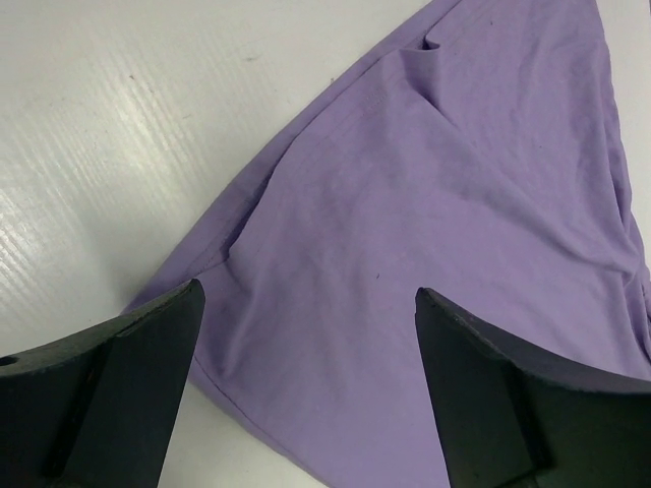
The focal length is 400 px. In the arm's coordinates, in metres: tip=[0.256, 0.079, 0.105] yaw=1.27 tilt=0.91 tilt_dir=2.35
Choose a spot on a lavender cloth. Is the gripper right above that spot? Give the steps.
Lavender cloth: pixel (455, 168)
Going straight down, the gripper lands at: (229, 261)
Gap right in the picture ≈ 0.168 m
Gap up in the picture ≈ 0.062 m
Picture right, in the arm's axes = (cos(yaw), sin(yaw)) = (cos(1.27), sin(1.27)) = (0.296, 0.955)
Picture up, in the arm's axes = (-sin(yaw), cos(yaw)) = (-0.955, 0.296)
Move = gap right · picture right + gap up · picture up = 0.168 · (0.296, 0.955) + 0.062 · (-0.955, 0.296) = (-0.009, 0.179) m
New position = tip + move = (0.256, 0.079) + (-0.009, 0.179) = (0.247, 0.258) m
Distance to move = √((-0.009)² + 0.179²) = 0.179 m
Lined up (within 0.02 m)? 0.179 ≥ 0.02, so no
